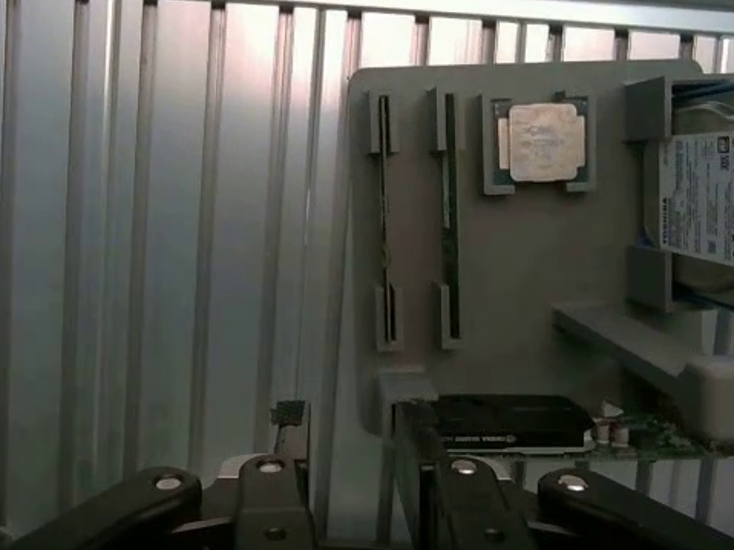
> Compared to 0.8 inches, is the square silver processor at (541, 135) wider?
Yes.
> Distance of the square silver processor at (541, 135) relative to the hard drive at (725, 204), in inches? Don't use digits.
Four inches.
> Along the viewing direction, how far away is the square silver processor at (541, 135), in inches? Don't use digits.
Thirteen inches.
